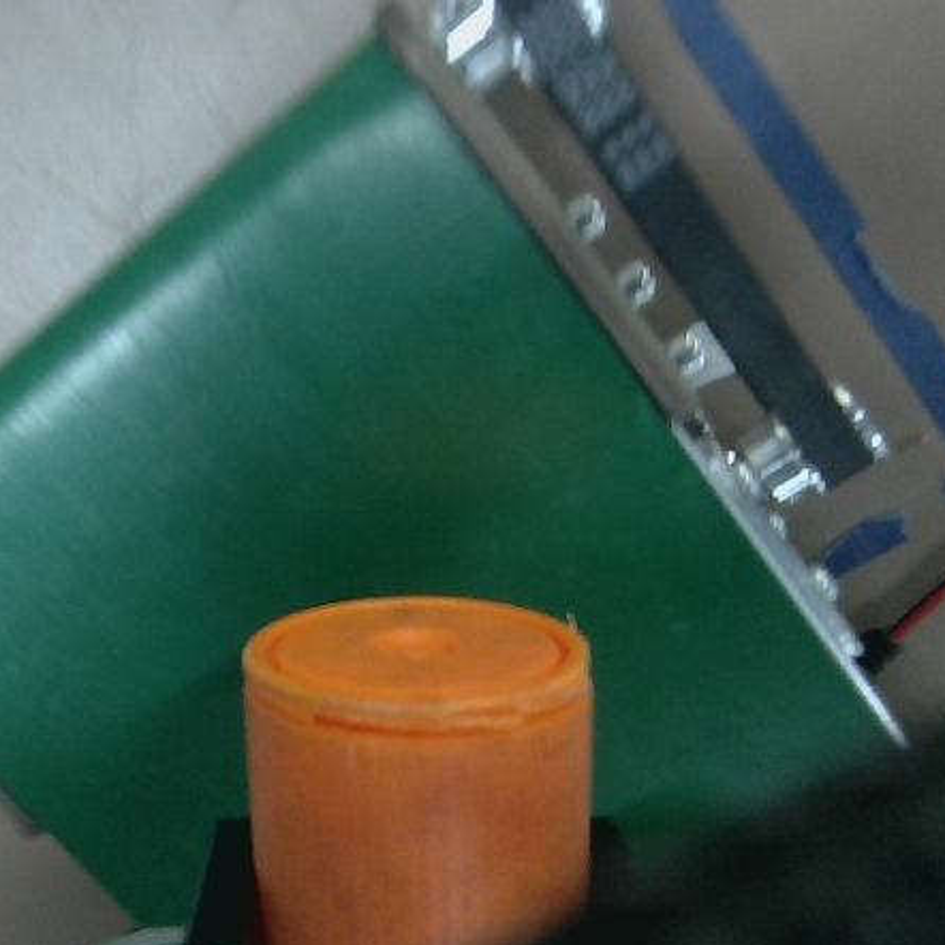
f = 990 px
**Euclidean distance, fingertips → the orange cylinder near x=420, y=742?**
5.4 cm

